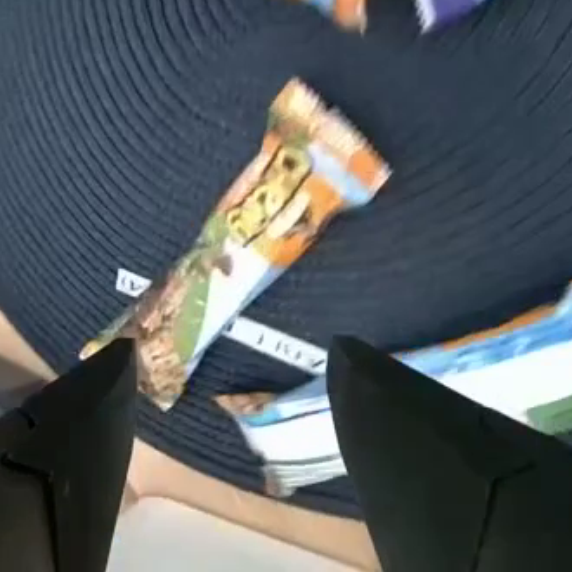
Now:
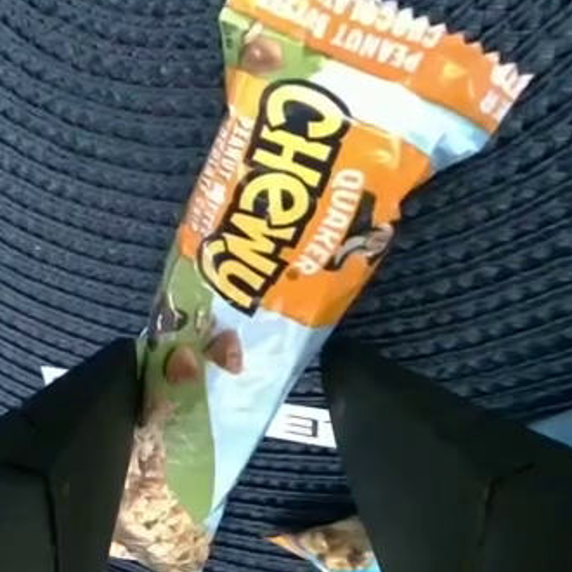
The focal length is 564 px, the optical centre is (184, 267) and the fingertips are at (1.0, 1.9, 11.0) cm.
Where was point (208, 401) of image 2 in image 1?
[208, 289]
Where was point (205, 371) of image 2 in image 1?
[211, 273]
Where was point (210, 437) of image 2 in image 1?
[204, 310]
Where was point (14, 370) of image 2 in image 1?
[101, 267]
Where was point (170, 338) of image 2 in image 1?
[198, 252]
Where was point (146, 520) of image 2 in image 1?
[154, 355]
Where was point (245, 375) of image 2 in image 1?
[231, 280]
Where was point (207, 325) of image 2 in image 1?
[219, 249]
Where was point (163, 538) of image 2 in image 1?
[159, 370]
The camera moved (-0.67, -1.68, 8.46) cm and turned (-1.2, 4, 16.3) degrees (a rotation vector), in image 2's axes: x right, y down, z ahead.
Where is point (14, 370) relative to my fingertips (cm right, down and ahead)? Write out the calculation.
Same point in image 1: (101, 267)
Lens distortion: small
Corrected for the turn = (101, 267) rotated by (1.2, -4, -16.3) degrees = (63, 284)
Parallax in y = 284 - 370 = -86 px
Pixels from centre = 284 - 267 = 17 px
Depth = (focal length · move down - pixels from centre · move ahead) / parallax = (564 · (-1.68) - 17 · 8.46) / (-86) = (-947.52 - 143.82) / (-86) = -1091.34 / (-86) = 12.7 cm
Right of the camera = (x - centre x) · depth / focal length = (14 - 184) · 12.7 / 564 = -3.8 cm
Down from the camera = (y - centre y) · depth / focal length = (370 - 267) · 12.7 / 564 = 2.3 cm
Offset = (right, down, depth) - fingertips = (-3.8, 2.3, 12.7) - (1.0, 1.9, 11.0) = (-4.8, 0.4, 1.7) cm
Between the fingers? maybe
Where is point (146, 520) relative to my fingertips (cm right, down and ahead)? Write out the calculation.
Same point in image 1: (154, 355)
Lens distortion: small
Corrected for the turn = (154, 355) rotated by (1.2, -4, -16.3) degrees = (139, 354)
Parallax in y = 354 - 520 = -166 px
Pixels from centre = 354 - 267 = 87 px
Depth = (focal length · move down - pixels from centre · move ahead) / parallax = (564 · (-1.68) - 87 · 8.46) / (-166) = (-947.52 - 736.02) / (-166) = -1683.54 / (-166) = 10.1 cm
Right of the camera = (x - centre x) · depth / focal length = (146 - 184) · 10.1 / 564 = -0.7 cm
Down from the camera = (y - centre y) · depth / focal length = (520 - 267) · 10.1 / 564 = 4.5 cm
Offset = (right, down, depth) - fingertips = (-0.7, 4.5, 10.1) - (1.0, 1.9, 11.0) = (-1.7, 2.6, -0.9) cm
Between the fingers? no
